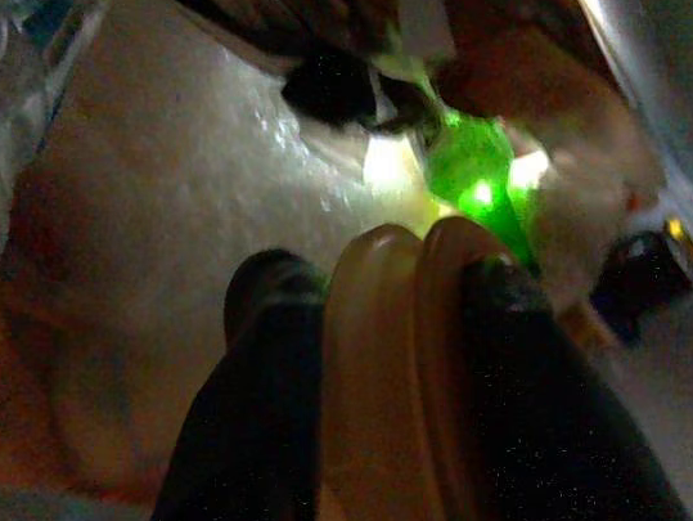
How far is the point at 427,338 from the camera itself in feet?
0.24

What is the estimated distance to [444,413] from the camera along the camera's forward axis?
6.6cm

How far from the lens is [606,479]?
0.05m

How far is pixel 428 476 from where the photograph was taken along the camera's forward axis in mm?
62

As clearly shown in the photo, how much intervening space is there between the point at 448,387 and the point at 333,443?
0.02m

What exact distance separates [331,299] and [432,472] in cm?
3.4

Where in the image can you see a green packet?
(475, 171)

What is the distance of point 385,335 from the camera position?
0.251 ft

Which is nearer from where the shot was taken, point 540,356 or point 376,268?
point 540,356

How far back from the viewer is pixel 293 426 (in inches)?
2.39

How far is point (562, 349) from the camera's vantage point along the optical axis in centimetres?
6.7

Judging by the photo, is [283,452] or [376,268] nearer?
[283,452]

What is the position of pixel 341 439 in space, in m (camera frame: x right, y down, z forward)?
(-0.001, 0.024, 0.071)

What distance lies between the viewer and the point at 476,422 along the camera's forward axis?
2.62 inches

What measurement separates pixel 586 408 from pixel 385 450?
0.082ft

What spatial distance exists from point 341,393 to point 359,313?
0.044 feet

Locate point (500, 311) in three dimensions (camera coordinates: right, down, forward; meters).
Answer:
(0.022, 0.007, 0.074)
